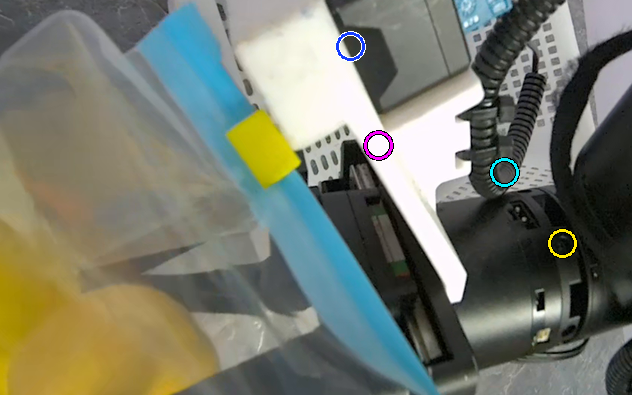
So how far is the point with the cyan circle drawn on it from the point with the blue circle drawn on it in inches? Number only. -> 3.2
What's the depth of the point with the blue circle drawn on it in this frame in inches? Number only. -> 3.9
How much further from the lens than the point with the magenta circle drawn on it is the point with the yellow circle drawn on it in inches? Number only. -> 1.9
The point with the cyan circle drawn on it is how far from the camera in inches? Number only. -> 6.1
